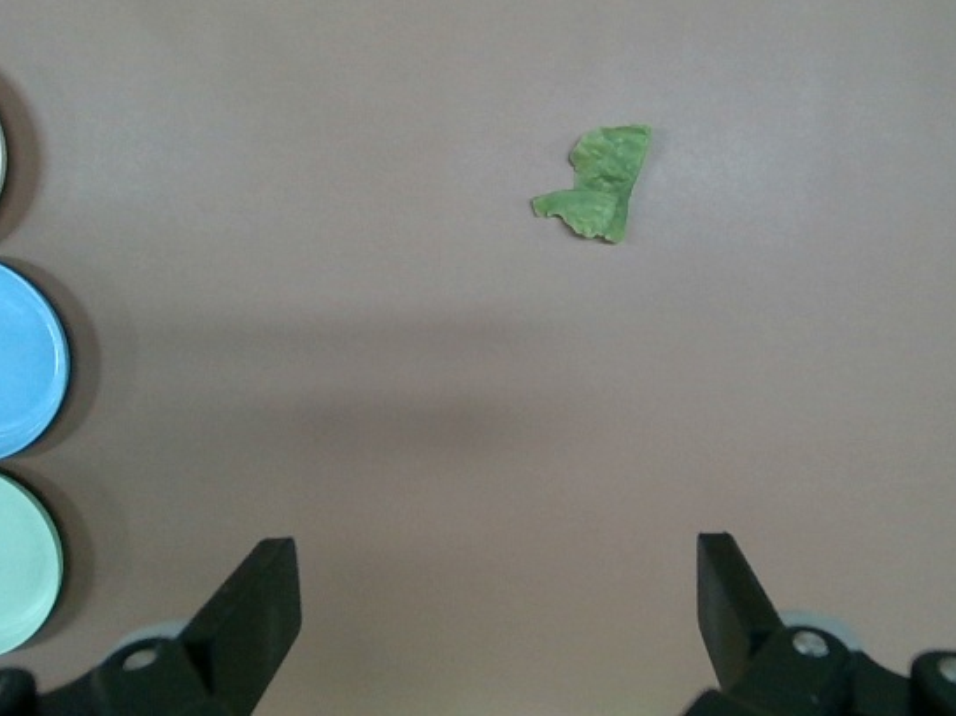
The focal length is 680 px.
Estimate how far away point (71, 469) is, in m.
0.662
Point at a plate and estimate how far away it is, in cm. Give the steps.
Position in the image: (23, 348)
Edge pixels: (24, 279), (24, 448)
Size in the image = 448 - 279 = 169 px
Actual size ~ 16.1 cm
Distance = focal length * actual size / size in the image = 680 * 16.1 / 169 = 64.8 cm
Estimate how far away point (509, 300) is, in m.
0.629
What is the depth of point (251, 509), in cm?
66.0
